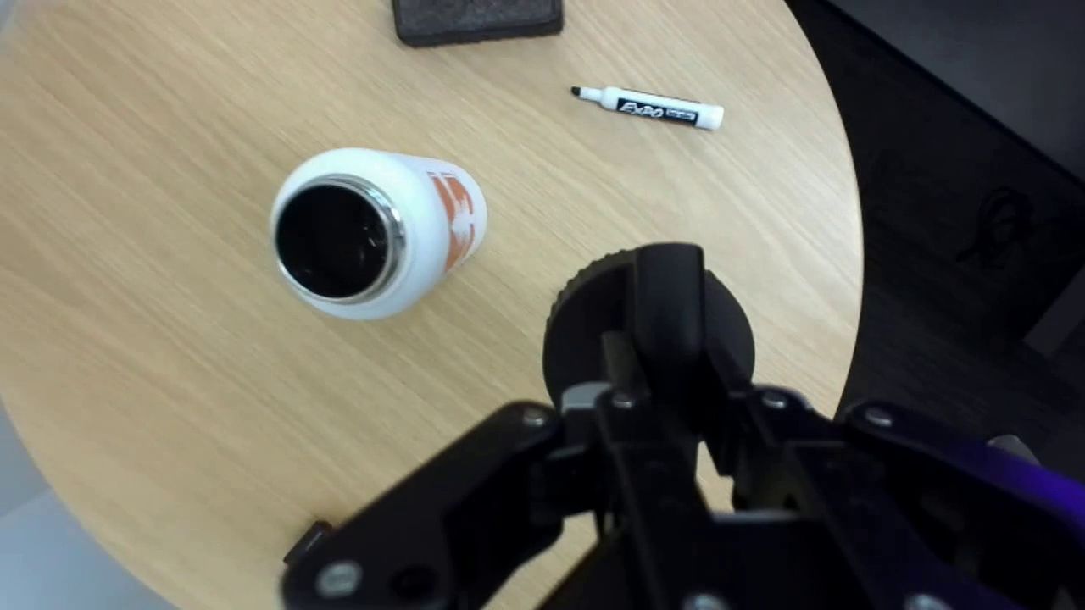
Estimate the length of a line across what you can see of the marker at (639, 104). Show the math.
Actual span ≈ 11.7 cm
Endpoints: (573, 93), (722, 119)
Span in pixels = √((722 − 573)² + (119 − 93)²) = 151 px
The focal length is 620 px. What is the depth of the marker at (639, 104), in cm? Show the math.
Depth = focal length × actual span ÷ span in pixels = 620 × 11.7 ÷ 151 = 48.0 cm
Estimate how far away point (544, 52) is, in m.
0.488
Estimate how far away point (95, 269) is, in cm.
53.3
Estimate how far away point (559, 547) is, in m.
0.583
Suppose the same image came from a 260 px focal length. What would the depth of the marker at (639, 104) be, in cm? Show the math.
Depth = focal length × actual span ÷ span in pixels = 260 × 11.7 ÷ 151 = 20.1 cm
